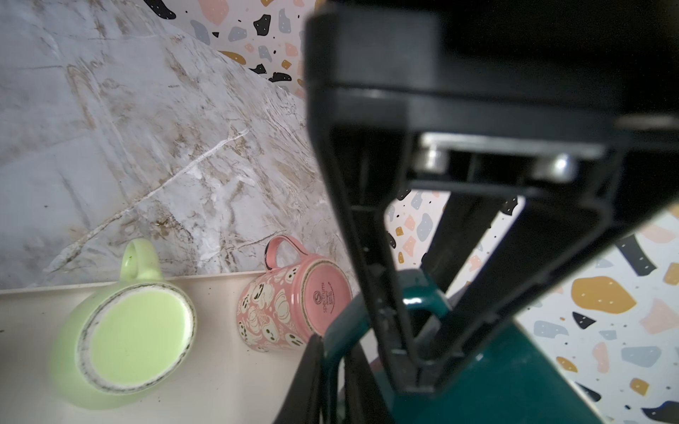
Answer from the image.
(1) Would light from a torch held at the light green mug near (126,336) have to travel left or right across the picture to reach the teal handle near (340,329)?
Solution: right
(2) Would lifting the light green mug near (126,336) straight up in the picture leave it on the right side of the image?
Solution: no
